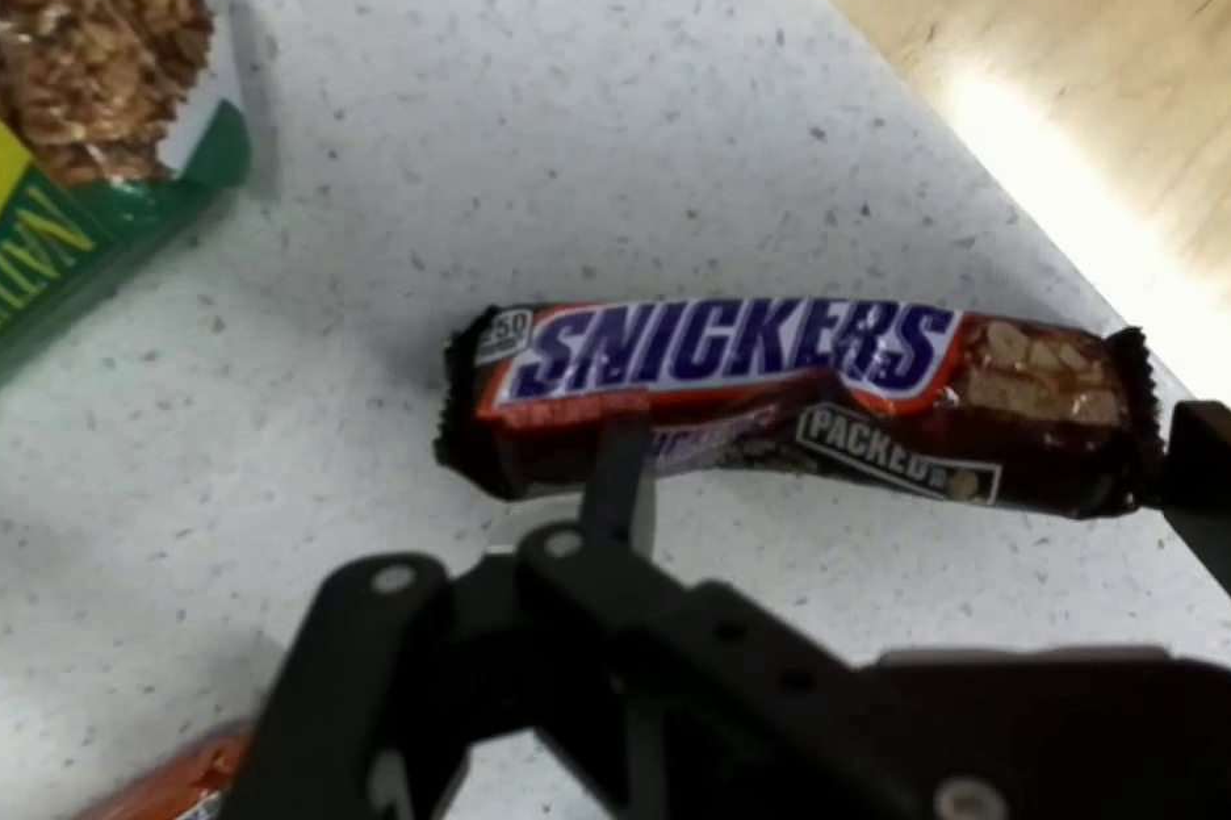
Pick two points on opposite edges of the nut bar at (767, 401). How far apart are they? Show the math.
True span ≈ 12.2 cm
Endpoints: (450, 391), (1158, 414)
Span in the image = √((1158 − 450)² + (414 − 391)²) = 708 px
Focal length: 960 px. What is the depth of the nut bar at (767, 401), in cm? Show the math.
Distance from the camera = focal length × true span ÷ span in the image = 960 × 12.2 ÷ 708 = 16.5 cm
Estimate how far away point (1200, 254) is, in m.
0.341
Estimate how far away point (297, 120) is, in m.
0.166
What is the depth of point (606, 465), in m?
0.137
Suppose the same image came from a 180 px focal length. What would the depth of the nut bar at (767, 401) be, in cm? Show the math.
Distance from the camera = focal length × true span ÷ span in the image = 180 × 12.2 ÷ 708 = 3.1 cm
